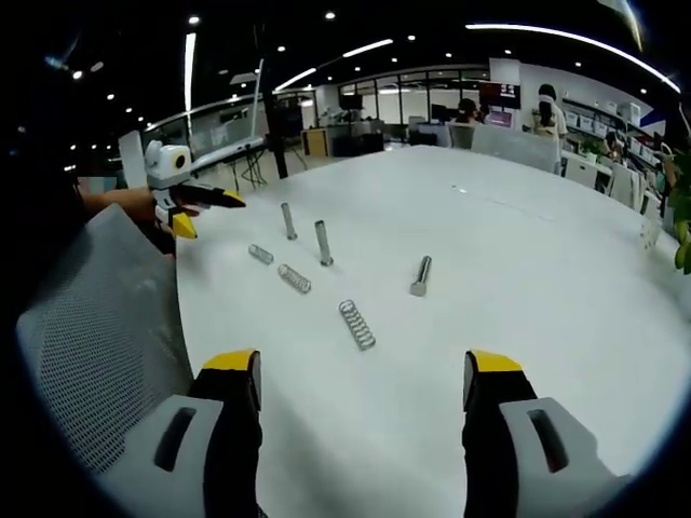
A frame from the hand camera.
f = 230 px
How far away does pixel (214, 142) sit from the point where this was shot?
408.5 centimeters.
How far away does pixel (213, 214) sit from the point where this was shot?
52.7 centimeters.
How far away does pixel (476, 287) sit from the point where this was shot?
22.6 centimeters.
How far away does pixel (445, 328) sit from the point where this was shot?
18.9 centimeters.
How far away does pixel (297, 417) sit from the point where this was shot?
13.3 centimeters.
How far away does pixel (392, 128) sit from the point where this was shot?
496.1 centimeters.
